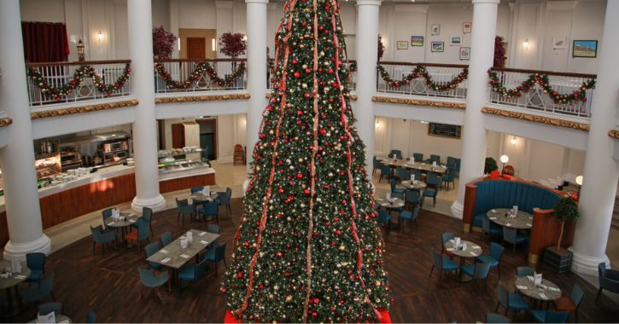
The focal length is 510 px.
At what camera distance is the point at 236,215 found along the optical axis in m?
14.8

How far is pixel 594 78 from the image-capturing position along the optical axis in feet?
36.3

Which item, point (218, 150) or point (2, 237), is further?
point (218, 150)

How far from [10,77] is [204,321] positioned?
6.46m

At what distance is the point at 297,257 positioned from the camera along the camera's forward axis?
6.73 metres

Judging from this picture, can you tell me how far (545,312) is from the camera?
28.5 feet

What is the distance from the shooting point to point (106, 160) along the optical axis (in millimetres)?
17172

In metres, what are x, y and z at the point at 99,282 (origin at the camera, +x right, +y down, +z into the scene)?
(-4.37, 2.51, 10.59)

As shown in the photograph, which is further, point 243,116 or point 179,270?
point 243,116

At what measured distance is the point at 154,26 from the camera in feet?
62.2

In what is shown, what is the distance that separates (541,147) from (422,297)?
398 inches

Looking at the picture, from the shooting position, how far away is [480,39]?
13633 mm

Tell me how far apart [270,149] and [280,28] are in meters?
1.62

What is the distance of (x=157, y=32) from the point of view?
15445mm

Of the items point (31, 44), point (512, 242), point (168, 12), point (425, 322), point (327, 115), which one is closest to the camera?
point (327, 115)

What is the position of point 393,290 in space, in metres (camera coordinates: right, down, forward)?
(1.72, 2.64, 10.46)

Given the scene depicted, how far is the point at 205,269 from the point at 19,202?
4.52m

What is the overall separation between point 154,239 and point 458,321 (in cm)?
765

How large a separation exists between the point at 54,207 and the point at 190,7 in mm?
9399

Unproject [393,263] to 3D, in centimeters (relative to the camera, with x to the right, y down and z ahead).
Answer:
(192, 235, 1172)

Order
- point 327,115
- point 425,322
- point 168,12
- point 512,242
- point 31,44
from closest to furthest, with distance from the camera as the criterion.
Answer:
point 327,115 < point 425,322 < point 512,242 < point 31,44 < point 168,12

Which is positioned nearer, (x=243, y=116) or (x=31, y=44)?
(x=31, y=44)

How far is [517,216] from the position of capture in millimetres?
13172
